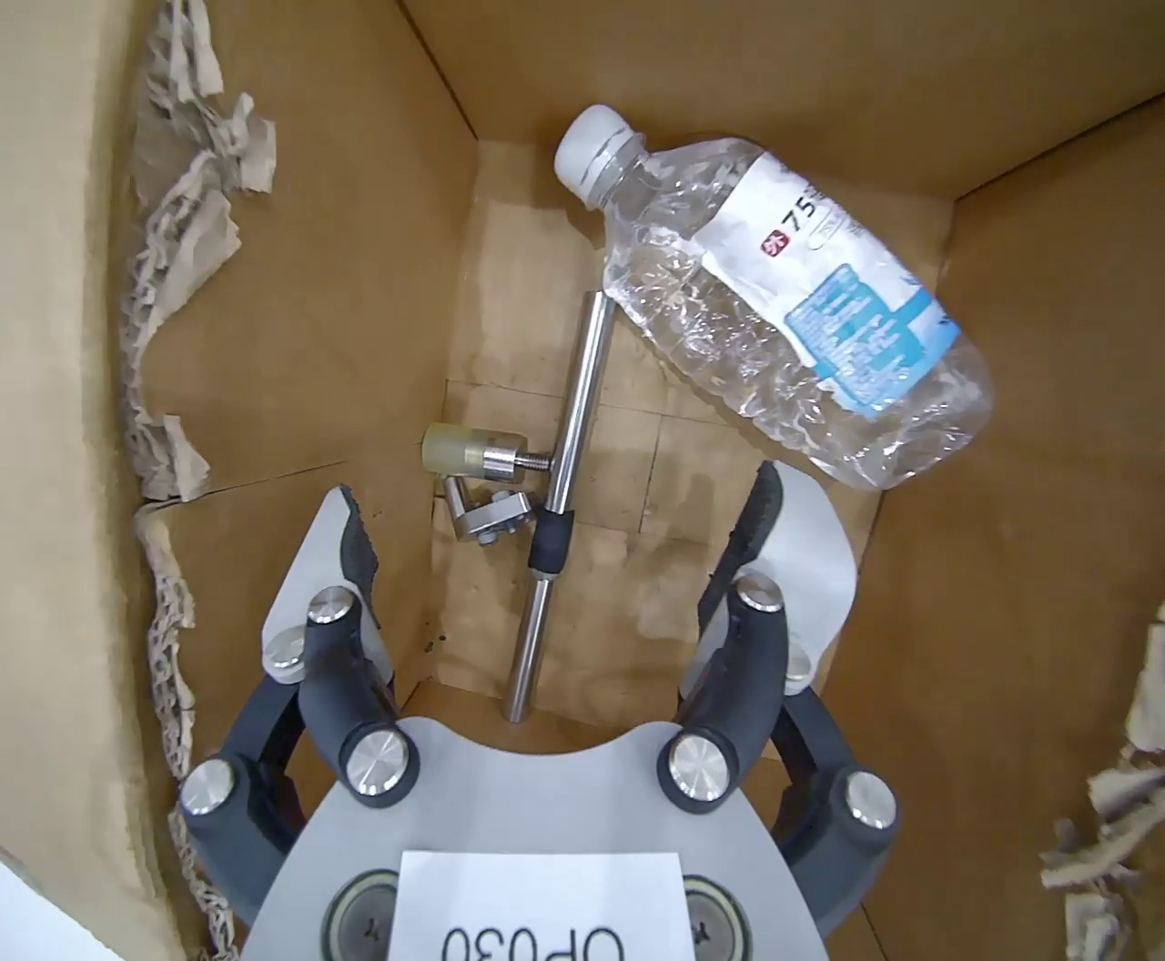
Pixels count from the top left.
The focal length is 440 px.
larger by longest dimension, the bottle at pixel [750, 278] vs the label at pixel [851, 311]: the bottle
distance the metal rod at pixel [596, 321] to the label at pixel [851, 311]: 10 centimeters
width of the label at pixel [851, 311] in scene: 4 centimeters
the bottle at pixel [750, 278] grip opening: 8 centimeters
